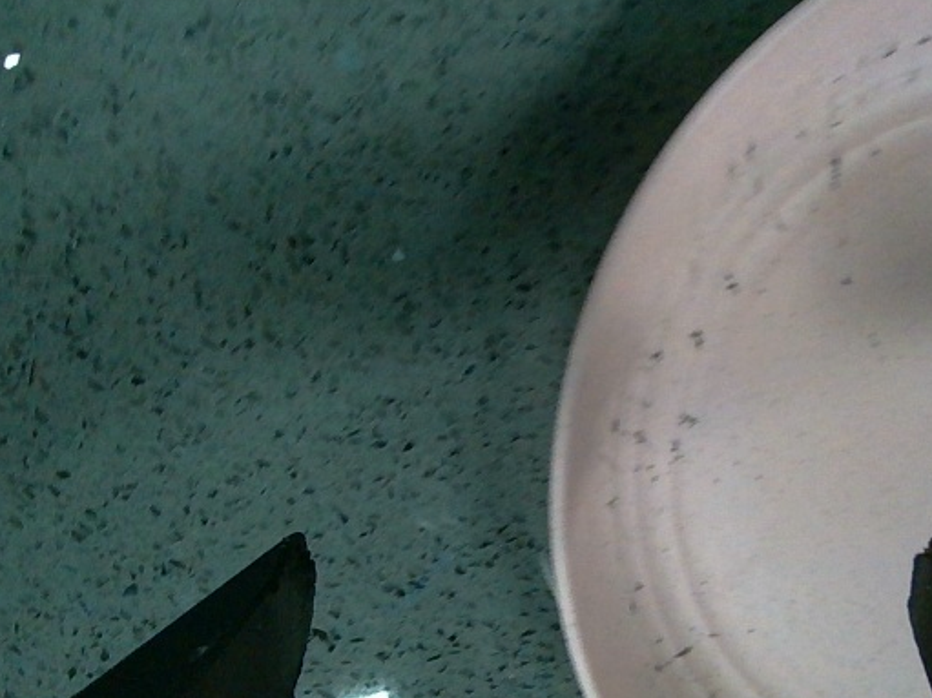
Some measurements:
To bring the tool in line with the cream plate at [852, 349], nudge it right.
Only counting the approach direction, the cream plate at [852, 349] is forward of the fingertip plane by 71 millimeters.
